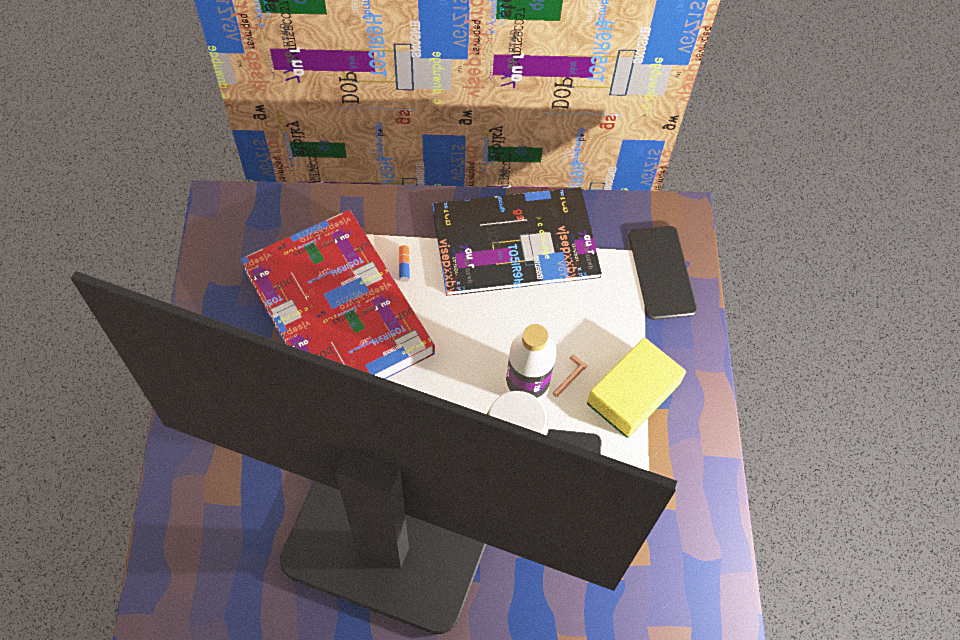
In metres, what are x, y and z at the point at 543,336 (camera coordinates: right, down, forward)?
(0.074, 0.019, 1.179)

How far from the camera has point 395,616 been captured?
1.148 metres

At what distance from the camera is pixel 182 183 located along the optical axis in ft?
7.550

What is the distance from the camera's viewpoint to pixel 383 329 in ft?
4.264

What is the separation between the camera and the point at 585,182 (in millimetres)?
1856

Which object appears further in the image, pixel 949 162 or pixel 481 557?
pixel 949 162

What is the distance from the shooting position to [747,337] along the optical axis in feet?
7.081

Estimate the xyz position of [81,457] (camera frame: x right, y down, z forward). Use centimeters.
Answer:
(-77.9, 26.9, 198.7)

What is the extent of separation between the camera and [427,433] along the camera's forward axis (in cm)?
84.8

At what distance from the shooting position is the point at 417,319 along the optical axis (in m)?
1.308

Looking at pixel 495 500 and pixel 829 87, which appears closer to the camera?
pixel 495 500

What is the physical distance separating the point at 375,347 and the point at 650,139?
71.3 centimetres

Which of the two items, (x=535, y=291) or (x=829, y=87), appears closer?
(x=535, y=291)

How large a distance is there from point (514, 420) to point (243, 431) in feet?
0.951

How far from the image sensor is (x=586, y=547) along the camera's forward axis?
955mm

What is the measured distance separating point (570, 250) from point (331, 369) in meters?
0.644

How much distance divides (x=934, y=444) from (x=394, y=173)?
1210 millimetres
